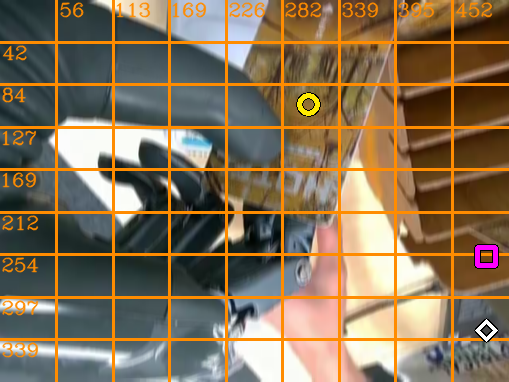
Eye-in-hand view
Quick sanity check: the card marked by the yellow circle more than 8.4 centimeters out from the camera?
yes

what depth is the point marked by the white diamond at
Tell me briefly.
That's 51.0 centimeters.

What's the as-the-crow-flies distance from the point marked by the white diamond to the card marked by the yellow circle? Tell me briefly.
57.8 centimeters

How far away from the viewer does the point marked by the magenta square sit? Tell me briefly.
Approximately 19.3 centimeters.

